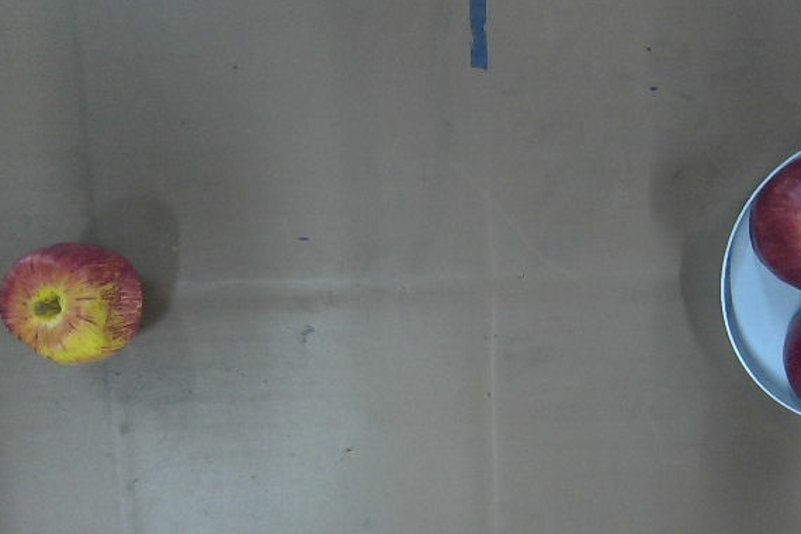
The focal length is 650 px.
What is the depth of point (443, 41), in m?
0.40
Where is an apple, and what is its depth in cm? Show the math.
Location: (70, 295)
Edges: (71, 243), (71, 363)
Size in the image = 363 - 243 = 120 px
Physical size ~ 6.7 cm
Distance = focal length * physical size / size in the image = 650 * 6.7 / 120 = 36.3 cm
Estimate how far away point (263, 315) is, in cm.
42.1
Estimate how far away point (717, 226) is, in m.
0.41
